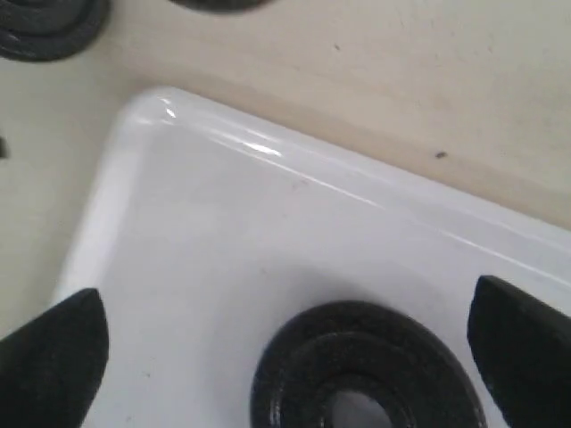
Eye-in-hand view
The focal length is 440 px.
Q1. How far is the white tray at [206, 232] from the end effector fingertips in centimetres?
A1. 10.5

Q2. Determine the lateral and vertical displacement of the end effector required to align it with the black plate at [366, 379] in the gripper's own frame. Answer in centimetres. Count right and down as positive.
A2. 3.1, 5.3

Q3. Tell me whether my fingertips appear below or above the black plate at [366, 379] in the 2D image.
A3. above

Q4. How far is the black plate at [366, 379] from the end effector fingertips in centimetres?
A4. 7.0

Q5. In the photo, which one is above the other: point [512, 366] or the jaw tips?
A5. the jaw tips

